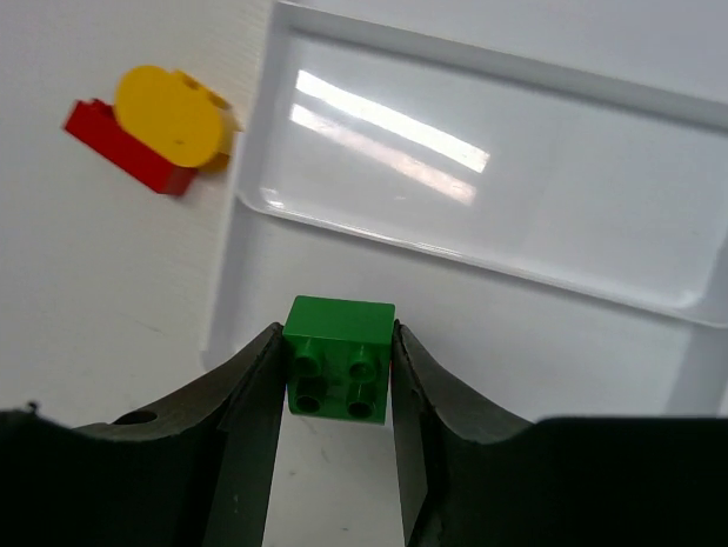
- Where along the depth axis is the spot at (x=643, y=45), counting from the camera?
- I'd say 24.4 centimeters.
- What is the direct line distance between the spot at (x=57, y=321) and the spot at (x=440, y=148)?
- About 26.7 centimeters, straight-line.
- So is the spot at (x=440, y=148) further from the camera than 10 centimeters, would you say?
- yes
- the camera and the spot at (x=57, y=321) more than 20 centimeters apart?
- yes
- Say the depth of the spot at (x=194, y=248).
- About 28.3 centimeters from the camera.
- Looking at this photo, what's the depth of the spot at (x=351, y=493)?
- About 29.6 centimeters from the camera.
